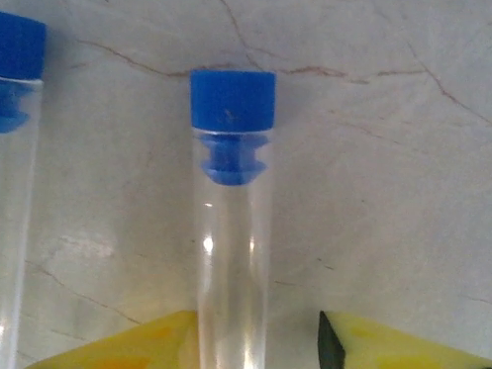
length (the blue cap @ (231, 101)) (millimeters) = 16
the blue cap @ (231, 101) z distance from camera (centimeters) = 7.0
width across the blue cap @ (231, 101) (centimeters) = 1.1
